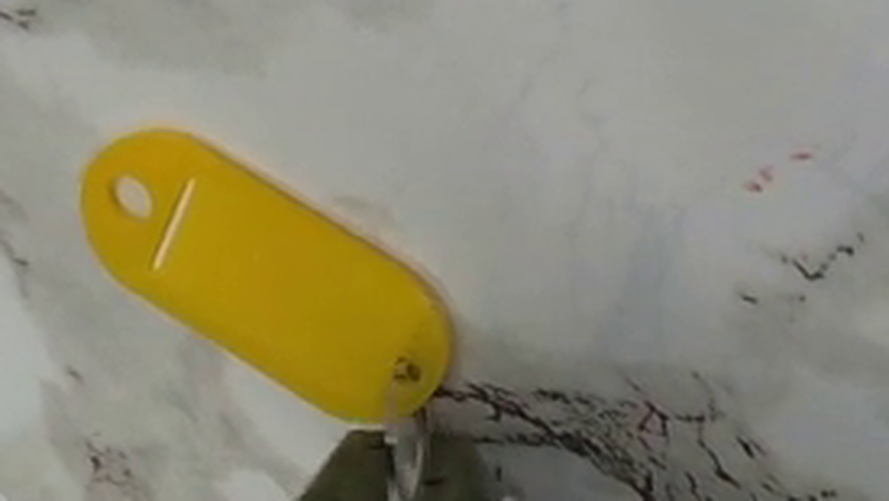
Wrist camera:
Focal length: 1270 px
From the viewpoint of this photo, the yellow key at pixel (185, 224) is 15.2 centimetres away.
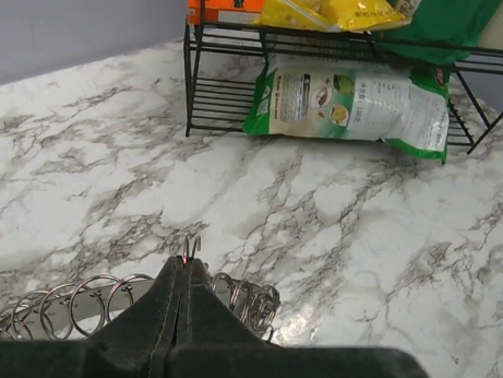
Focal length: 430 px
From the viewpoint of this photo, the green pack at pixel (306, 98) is 52.9 centimetres away.
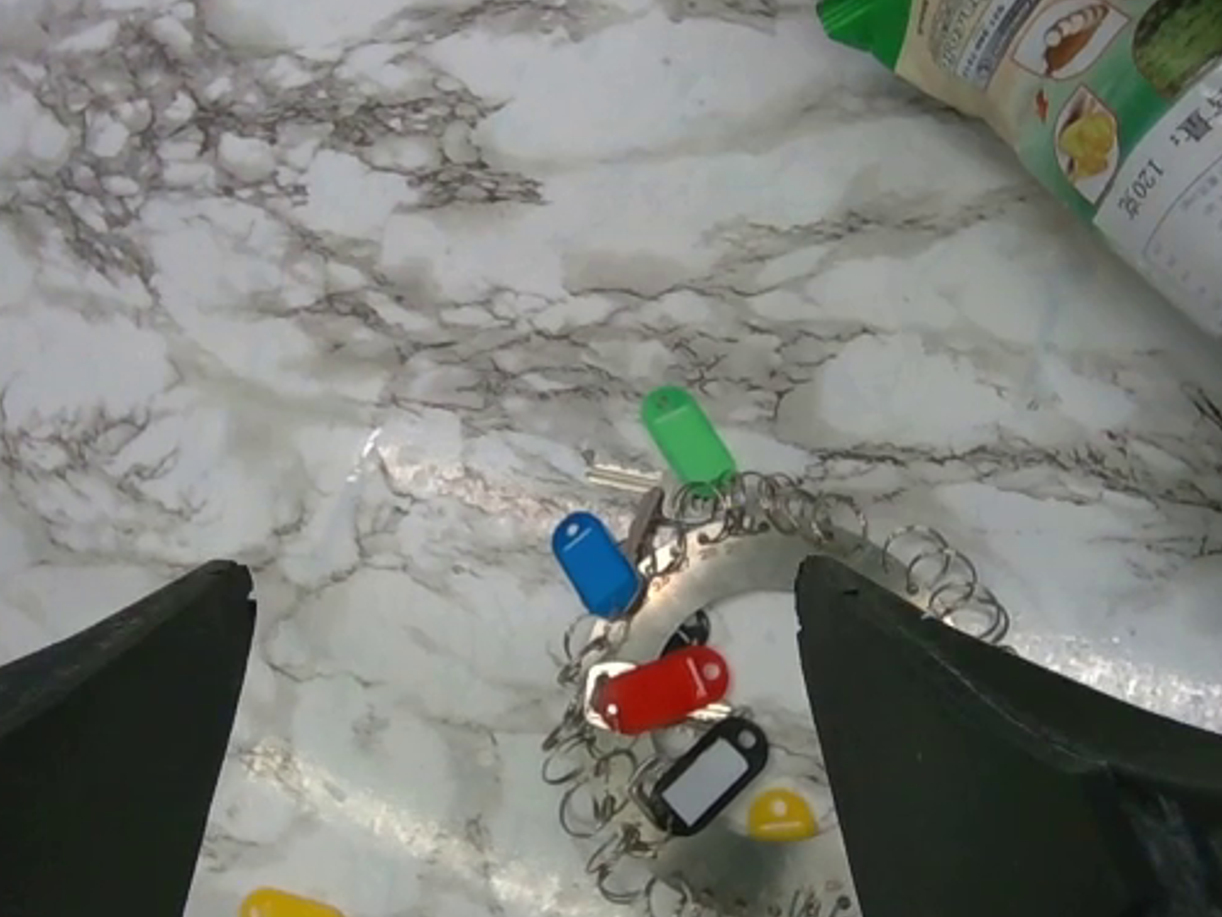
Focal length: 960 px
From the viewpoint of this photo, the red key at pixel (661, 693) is 34.5 centimetres away.
